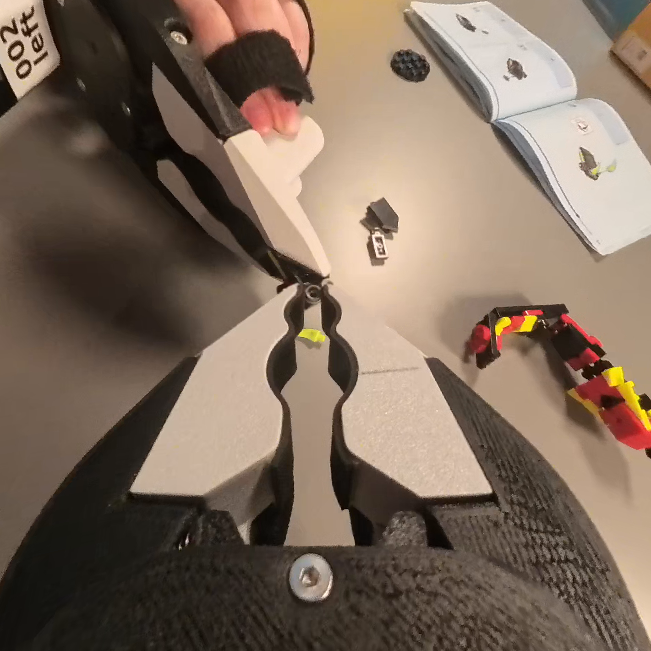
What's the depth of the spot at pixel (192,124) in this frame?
14.0 centimetres
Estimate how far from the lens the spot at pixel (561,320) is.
22.1 centimetres
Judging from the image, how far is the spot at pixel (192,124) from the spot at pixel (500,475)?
15.2 centimetres
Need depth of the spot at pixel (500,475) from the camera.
6.9 centimetres
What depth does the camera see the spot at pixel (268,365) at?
9.3 centimetres
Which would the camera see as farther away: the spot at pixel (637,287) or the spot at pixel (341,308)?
The spot at pixel (637,287)
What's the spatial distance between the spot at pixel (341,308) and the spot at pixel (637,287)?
26.2 centimetres
